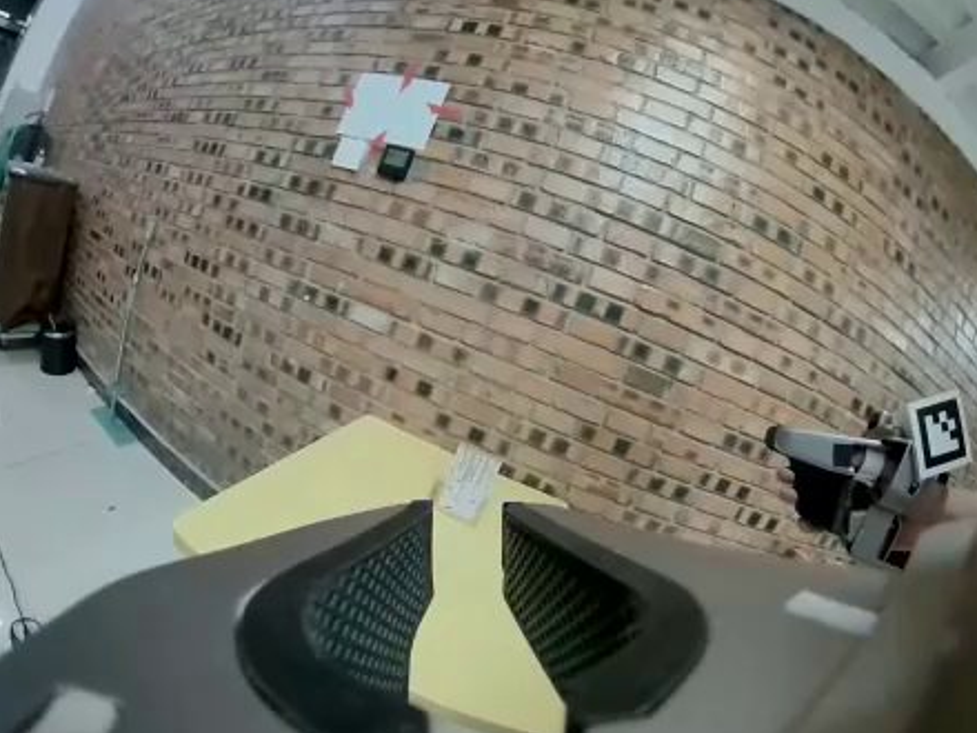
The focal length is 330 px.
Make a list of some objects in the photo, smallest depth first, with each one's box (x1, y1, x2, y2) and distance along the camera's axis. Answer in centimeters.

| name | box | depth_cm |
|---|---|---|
| white card | [437, 444, 500, 522] | 63.0 |
| white paper sheet | [338, 73, 451, 151] | 81.7 |
| small black box | [377, 144, 415, 182] | 82.8 |
| white card | [331, 138, 369, 171] | 86.2 |

